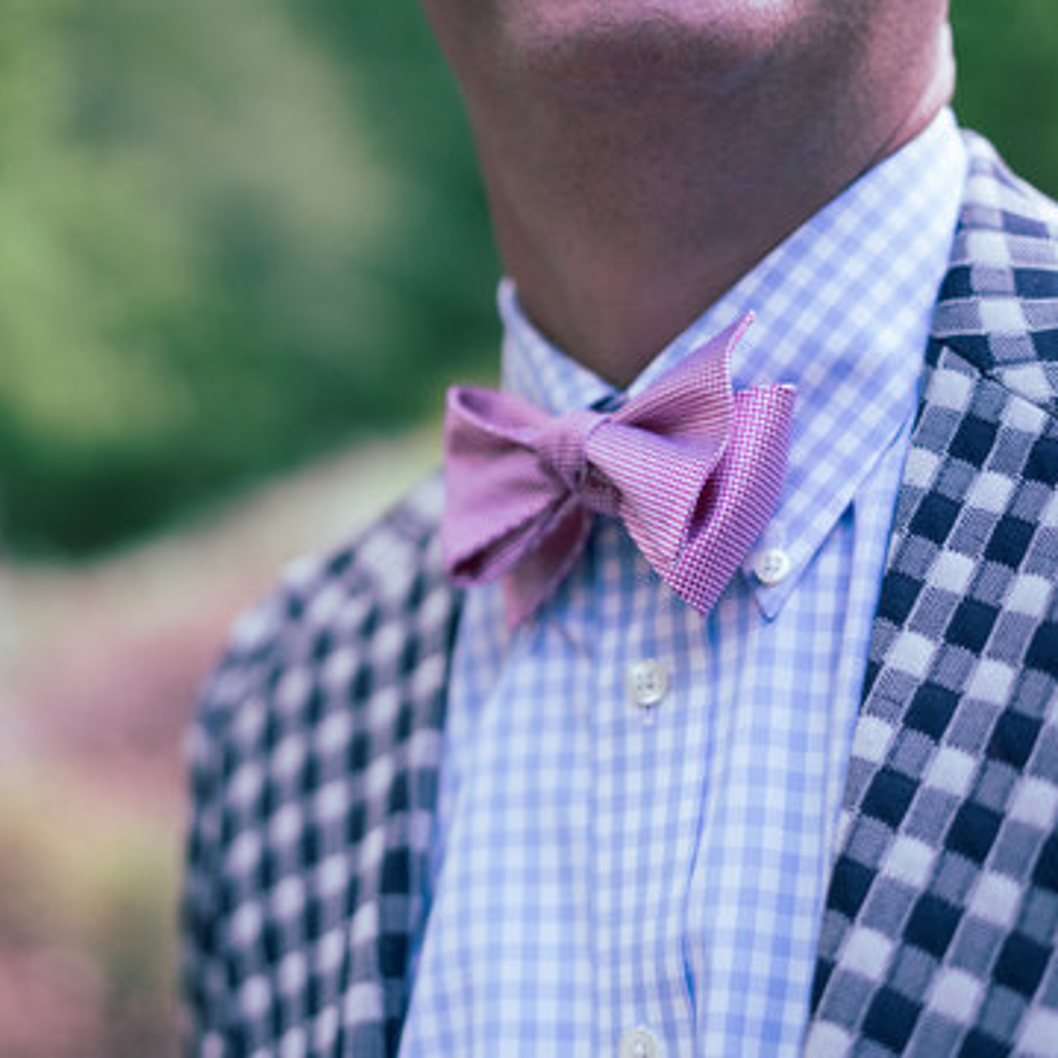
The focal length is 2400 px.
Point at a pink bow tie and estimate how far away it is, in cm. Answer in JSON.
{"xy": [621, 471], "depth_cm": 70.7}
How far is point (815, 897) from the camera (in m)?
0.656
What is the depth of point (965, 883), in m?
0.631
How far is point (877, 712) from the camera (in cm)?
64.9
